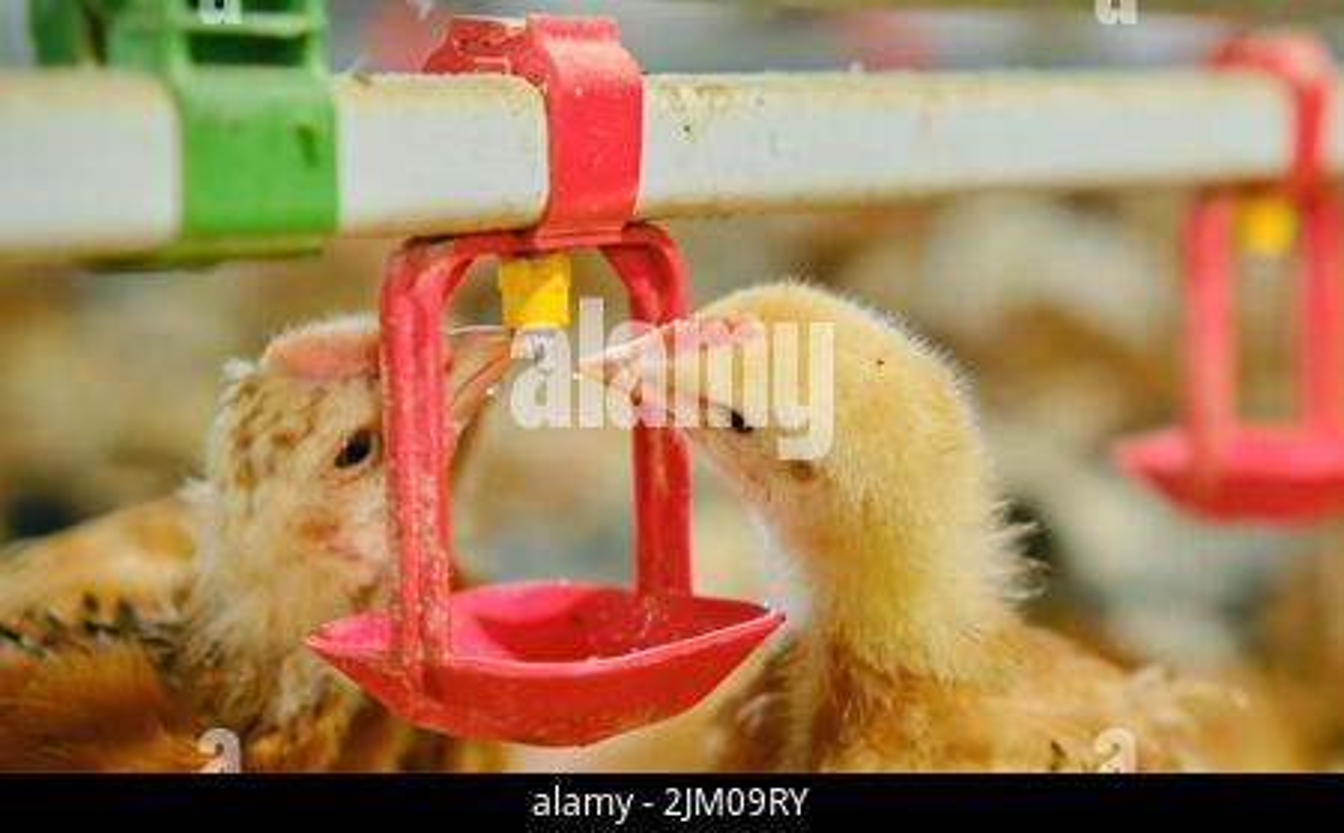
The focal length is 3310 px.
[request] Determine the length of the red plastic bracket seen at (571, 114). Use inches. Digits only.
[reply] 1.4
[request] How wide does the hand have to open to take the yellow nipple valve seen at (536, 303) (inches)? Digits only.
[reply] 0.4
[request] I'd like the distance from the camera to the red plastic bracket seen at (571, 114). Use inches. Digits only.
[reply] 20.7
